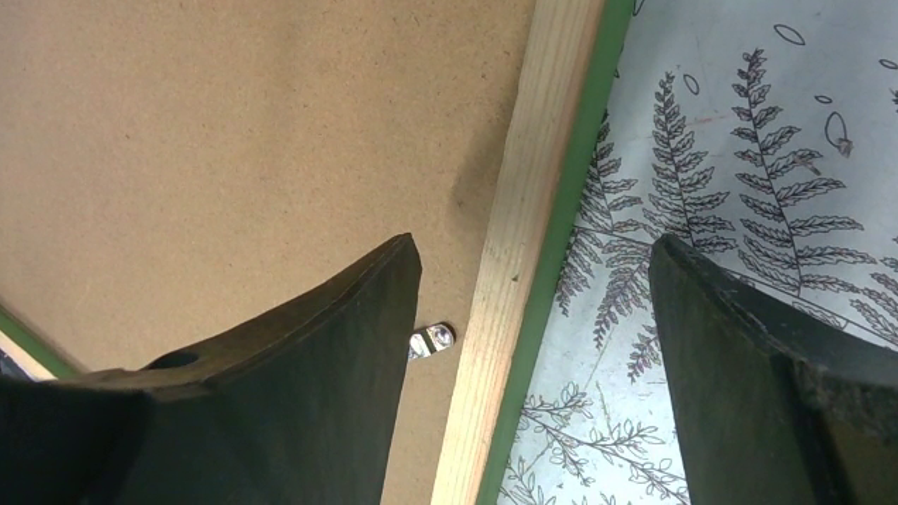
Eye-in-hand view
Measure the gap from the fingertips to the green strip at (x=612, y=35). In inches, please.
2.1 inches in a straight line.

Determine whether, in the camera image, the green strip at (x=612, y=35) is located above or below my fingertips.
The green strip at (x=612, y=35) appears above the fingertips in the camera image.

